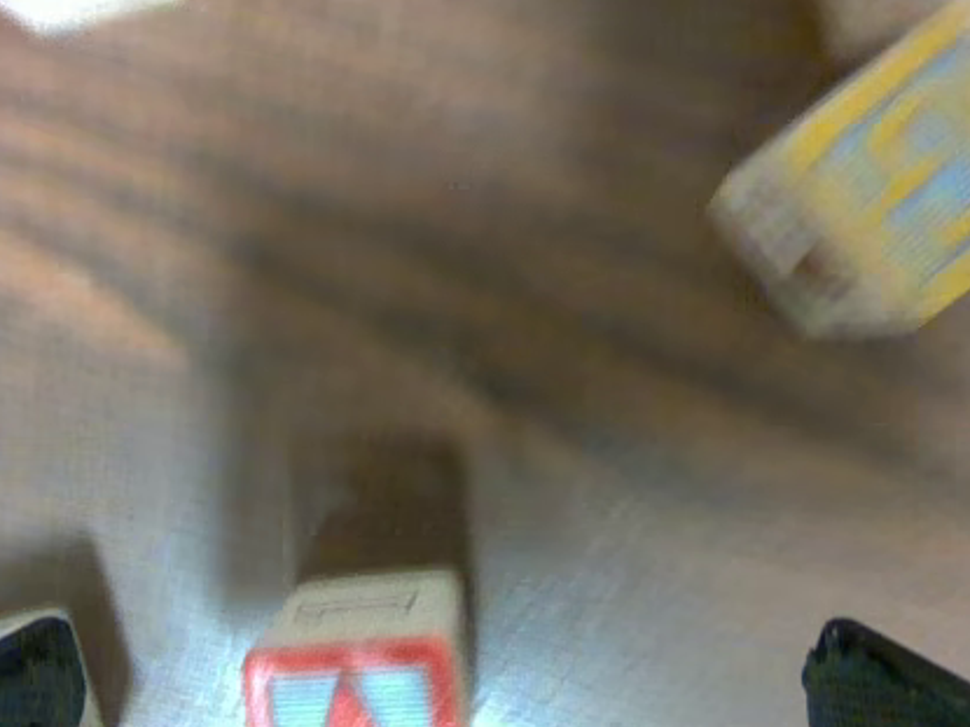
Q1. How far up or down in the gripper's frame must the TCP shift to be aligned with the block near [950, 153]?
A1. 0.058 m up.

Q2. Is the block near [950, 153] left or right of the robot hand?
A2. Right.

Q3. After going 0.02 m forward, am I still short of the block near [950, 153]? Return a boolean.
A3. True

